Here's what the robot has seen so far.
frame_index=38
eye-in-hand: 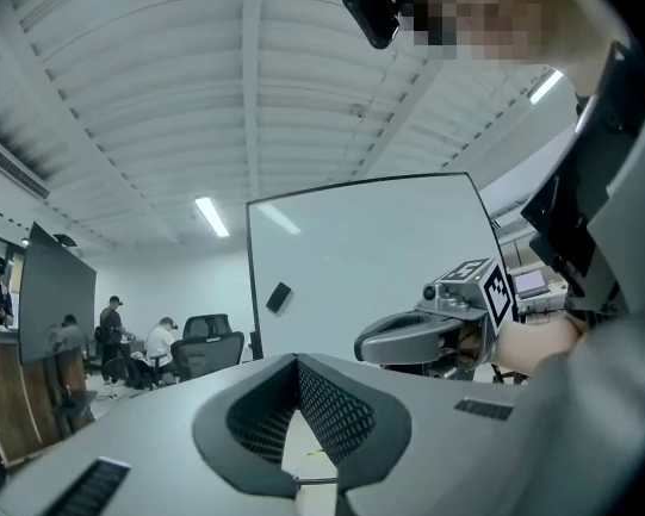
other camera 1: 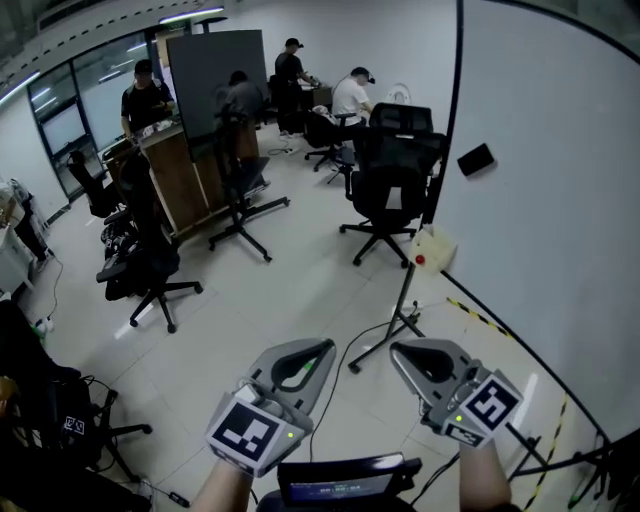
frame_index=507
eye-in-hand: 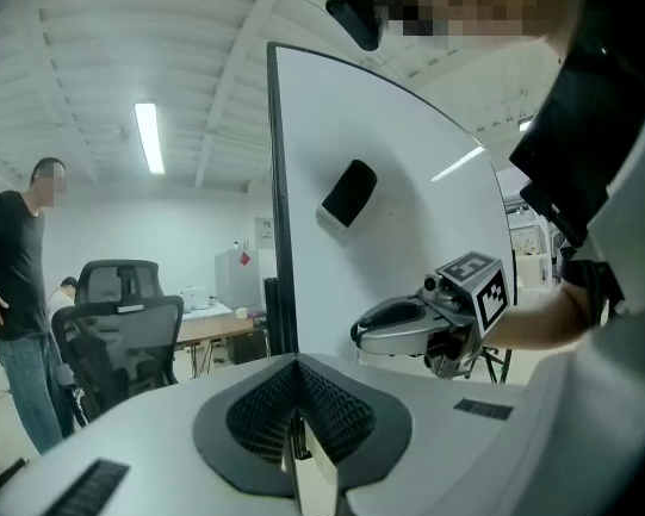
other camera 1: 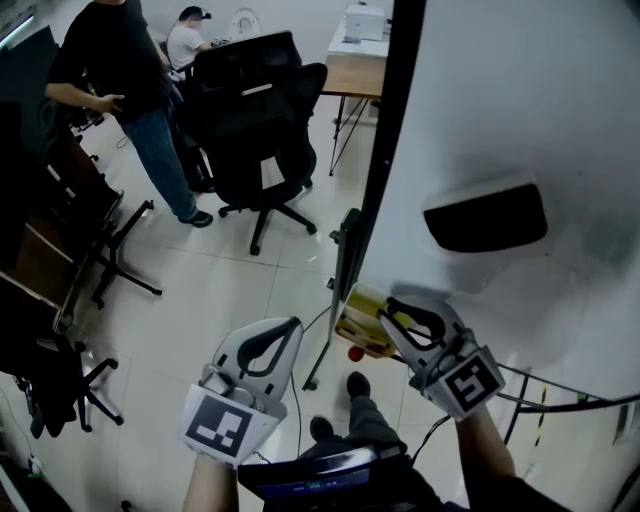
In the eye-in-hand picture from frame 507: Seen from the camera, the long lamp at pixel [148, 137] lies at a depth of 1.06 m.
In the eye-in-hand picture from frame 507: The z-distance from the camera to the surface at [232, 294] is 2.23 m.
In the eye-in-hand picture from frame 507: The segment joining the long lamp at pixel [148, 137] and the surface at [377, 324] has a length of 2.27 m.
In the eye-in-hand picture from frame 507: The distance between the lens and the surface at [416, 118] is 0.45 m.
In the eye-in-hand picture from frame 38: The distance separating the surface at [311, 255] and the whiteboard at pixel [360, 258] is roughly 0.20 m.
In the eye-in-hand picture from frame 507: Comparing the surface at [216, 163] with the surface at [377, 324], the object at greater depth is the surface at [216, 163].
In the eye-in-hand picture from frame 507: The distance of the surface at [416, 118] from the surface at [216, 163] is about 2.94 m.
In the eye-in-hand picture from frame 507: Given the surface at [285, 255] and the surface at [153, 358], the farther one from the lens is the surface at [153, 358].
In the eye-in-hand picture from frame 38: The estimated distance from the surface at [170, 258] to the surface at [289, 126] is 3.44 m.
